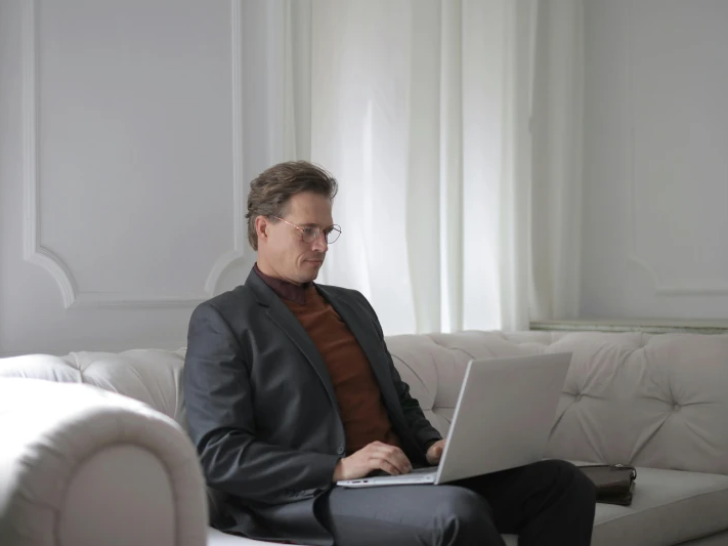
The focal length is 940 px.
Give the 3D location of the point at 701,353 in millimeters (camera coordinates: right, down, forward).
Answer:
(939, 225, 2605)

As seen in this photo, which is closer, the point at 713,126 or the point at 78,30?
the point at 78,30

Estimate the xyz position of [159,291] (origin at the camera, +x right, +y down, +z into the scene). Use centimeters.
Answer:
(-55, 5, 251)

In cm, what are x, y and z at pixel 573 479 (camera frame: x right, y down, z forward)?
(43, 42, 190)

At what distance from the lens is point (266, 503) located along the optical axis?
1.81m

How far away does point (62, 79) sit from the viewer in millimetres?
2317

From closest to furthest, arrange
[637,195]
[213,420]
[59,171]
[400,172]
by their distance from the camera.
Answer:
[213,420]
[59,171]
[400,172]
[637,195]

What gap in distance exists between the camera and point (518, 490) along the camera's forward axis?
1917 mm

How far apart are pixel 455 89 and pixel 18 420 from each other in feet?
7.86

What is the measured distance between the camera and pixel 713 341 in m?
2.63

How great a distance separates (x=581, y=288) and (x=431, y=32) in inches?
48.8

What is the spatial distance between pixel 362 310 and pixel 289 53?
0.94m

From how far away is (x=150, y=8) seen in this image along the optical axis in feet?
8.20

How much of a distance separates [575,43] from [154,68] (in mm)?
1834

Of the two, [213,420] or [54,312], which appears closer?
[213,420]

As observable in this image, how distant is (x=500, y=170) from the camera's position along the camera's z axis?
333 cm

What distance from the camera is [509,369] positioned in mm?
1720

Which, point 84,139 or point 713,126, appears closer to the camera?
point 84,139

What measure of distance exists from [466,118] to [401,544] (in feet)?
6.68

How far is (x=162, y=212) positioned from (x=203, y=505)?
1536 millimetres

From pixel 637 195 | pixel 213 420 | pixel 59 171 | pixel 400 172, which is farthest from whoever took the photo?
pixel 637 195

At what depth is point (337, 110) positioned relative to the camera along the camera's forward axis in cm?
301

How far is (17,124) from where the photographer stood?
2241mm
